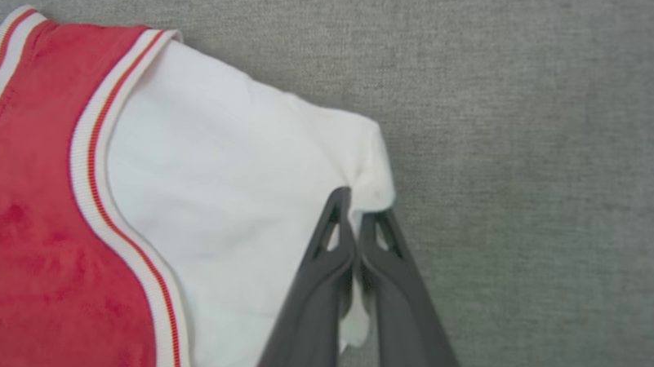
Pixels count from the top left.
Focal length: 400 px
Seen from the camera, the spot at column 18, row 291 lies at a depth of 17 centimeters.
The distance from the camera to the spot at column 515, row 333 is 13 centimeters.
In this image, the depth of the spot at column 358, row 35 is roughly 15 centimeters.
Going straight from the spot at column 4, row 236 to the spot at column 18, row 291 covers 3 centimeters.
